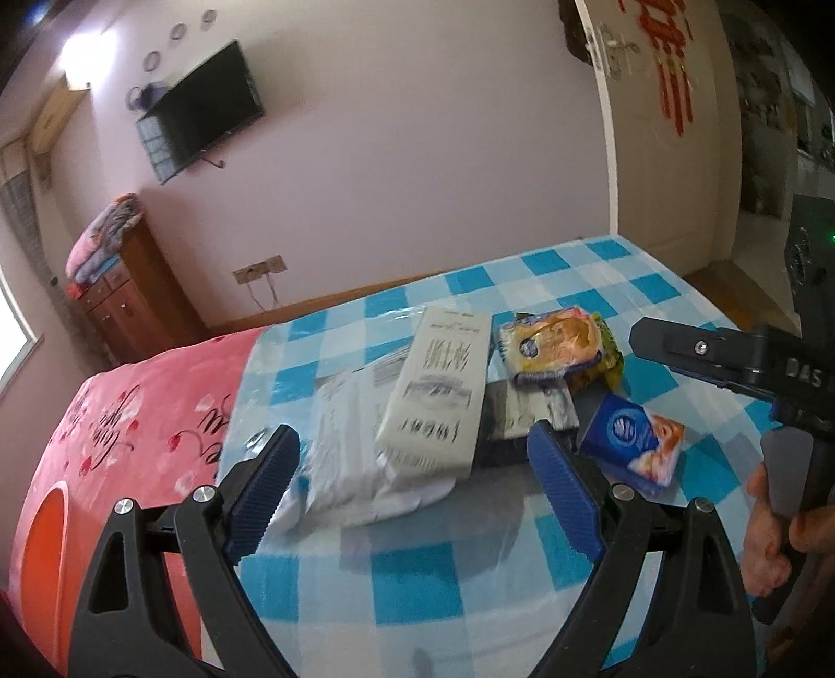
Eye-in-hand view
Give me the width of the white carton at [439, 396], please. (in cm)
The white carton at [439, 396]: about 5 cm.
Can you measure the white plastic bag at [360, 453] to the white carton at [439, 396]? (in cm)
That's roughly 6 cm.
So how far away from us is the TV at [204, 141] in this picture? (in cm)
The TV at [204, 141] sits about 101 cm away.
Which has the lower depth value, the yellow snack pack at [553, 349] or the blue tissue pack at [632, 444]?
The blue tissue pack is nearer.
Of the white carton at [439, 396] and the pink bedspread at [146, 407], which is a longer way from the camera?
The pink bedspread sits farther back.
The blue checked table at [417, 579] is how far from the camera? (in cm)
Around 16 cm.
